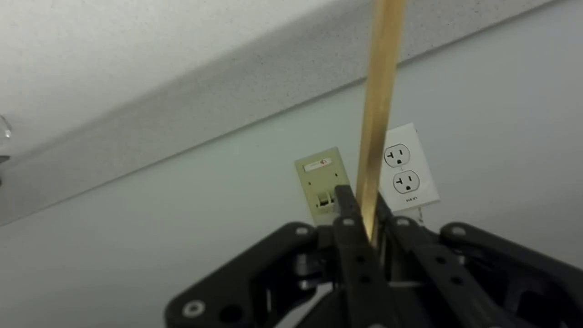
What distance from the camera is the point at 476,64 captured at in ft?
1.341

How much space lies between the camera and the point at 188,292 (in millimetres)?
91

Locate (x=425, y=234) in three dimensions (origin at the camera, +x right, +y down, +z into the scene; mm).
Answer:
(48, 25, 121)

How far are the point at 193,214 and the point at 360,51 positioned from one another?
355 mm

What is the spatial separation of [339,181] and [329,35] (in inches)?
7.85

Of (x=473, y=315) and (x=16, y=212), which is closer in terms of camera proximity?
(x=473, y=315)

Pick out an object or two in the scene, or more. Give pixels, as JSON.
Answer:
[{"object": "spatula", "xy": [378, 90]}]

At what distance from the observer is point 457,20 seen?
405 millimetres

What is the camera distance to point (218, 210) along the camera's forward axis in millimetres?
529

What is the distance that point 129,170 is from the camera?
0.568 m

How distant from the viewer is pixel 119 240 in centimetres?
59.5

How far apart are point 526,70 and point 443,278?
0.411 m

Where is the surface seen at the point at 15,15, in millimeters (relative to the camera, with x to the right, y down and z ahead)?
(-228, -123, 275)

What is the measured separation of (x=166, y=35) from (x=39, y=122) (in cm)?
26.7

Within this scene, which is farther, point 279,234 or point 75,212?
point 75,212

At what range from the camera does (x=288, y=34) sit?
45.7cm

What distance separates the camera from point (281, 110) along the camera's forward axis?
0.480 meters

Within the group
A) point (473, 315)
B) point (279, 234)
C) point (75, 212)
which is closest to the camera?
point (473, 315)
